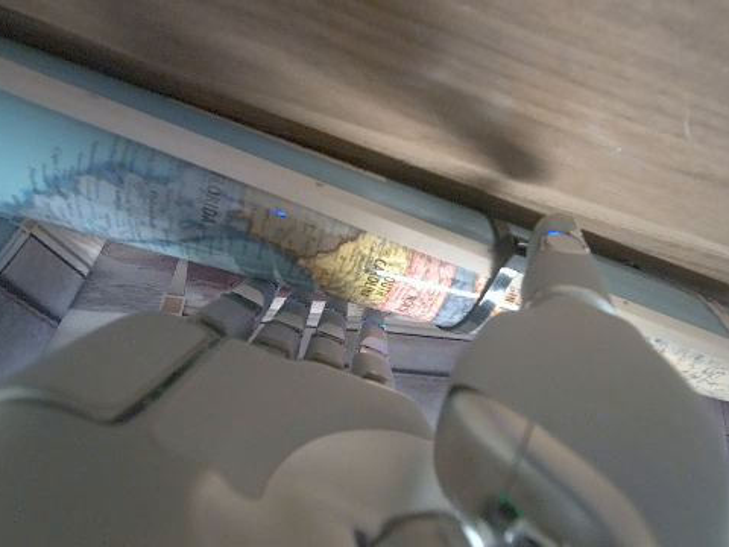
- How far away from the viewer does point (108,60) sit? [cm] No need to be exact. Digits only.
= 13
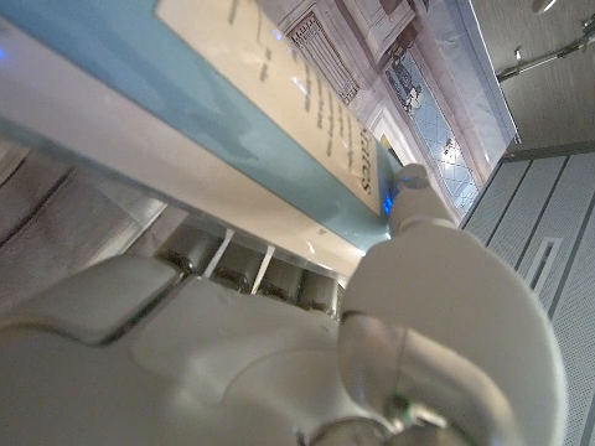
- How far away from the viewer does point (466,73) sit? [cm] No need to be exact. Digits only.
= 85
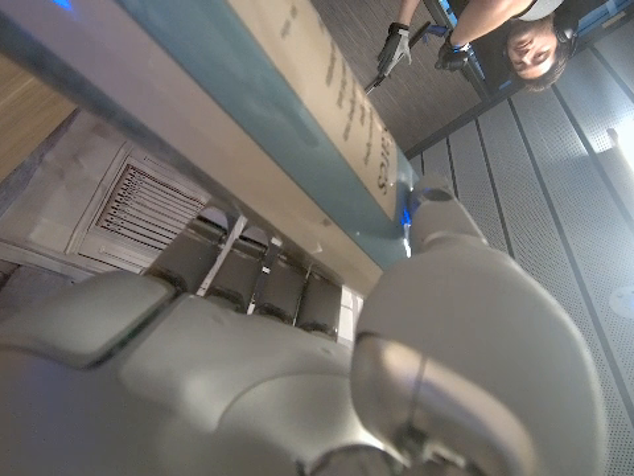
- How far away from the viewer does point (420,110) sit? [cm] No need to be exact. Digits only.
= 203
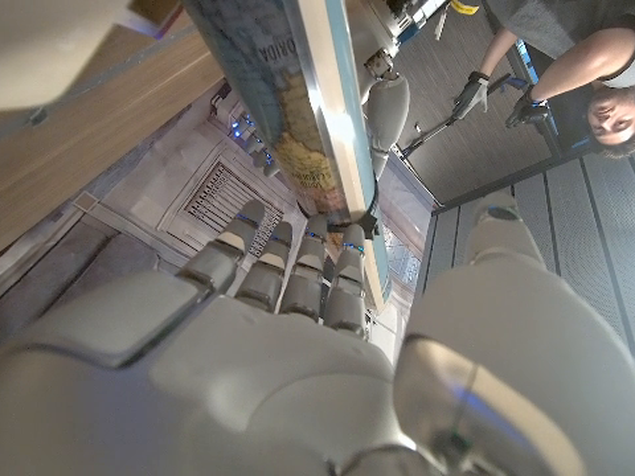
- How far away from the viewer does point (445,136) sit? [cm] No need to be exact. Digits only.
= 200
